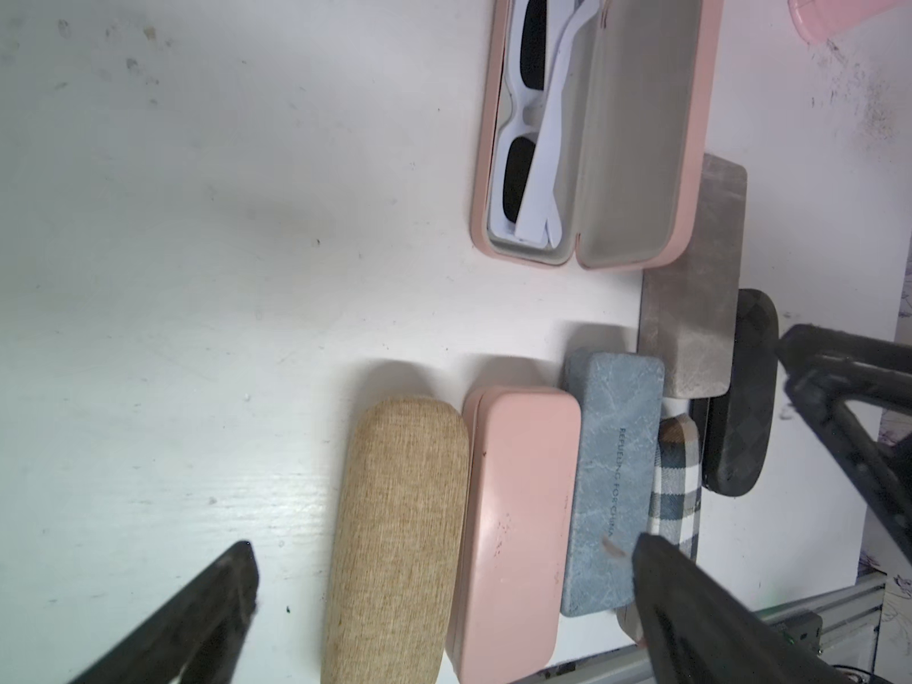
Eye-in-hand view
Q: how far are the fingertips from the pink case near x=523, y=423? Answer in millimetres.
128
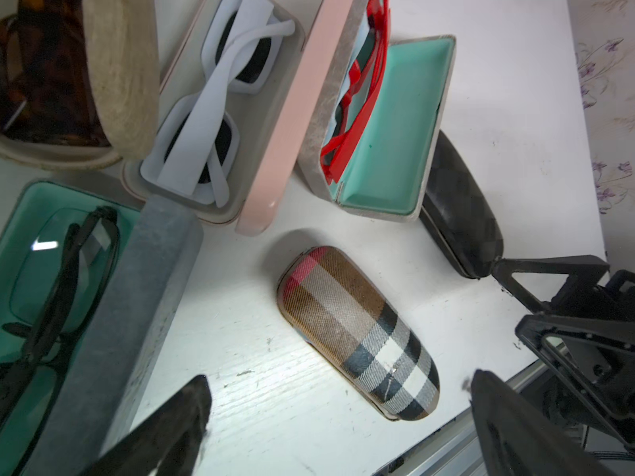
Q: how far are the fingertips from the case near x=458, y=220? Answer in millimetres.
199
